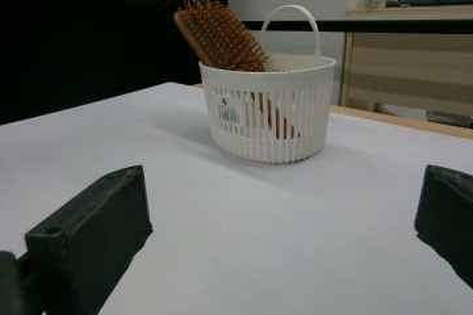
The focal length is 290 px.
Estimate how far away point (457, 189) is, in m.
0.079
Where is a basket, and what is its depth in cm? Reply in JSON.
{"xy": [268, 106], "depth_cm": 28.4}
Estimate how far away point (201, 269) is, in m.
0.192
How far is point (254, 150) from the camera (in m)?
0.308
